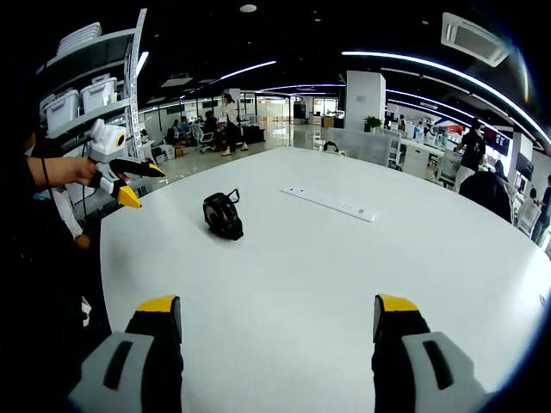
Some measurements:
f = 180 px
> From the camera, how far is point (210, 123), in cm? Leave out the unit.
424
> Which object, point (396, 274) or point (374, 79), has more distance to the camera?
point (374, 79)
> Less than 1000 centimetres between the lens and point (358, 122)? Write 1 for yes and 0 for no.
1
> What's the z-distance of point (349, 79) from the camera, in cm? Leave out the unit.
419
